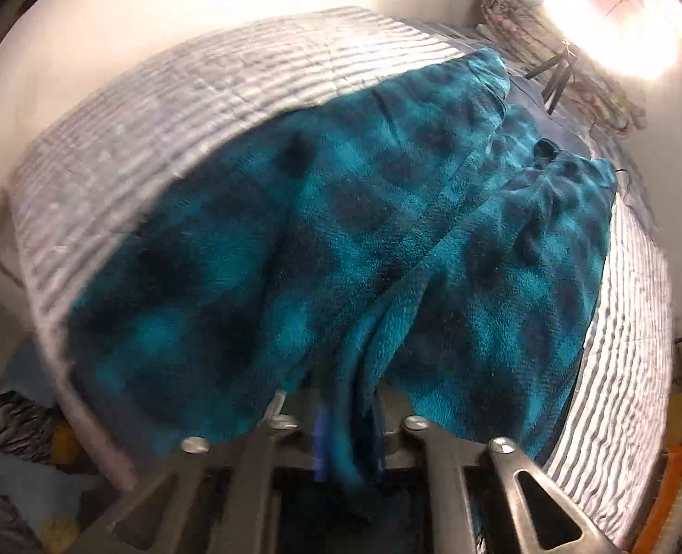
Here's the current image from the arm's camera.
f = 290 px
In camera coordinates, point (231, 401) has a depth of 4 in.
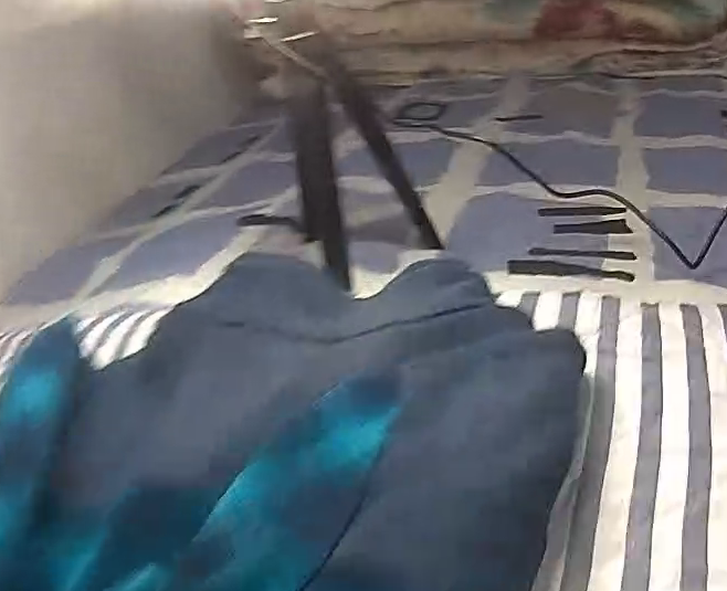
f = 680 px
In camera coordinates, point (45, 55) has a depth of 28 in.
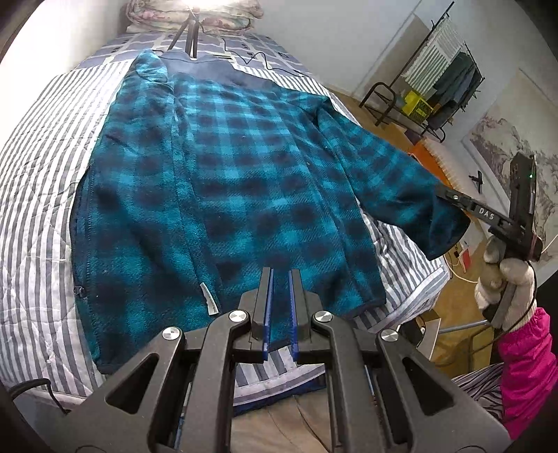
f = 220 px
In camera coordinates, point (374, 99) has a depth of 77 in.
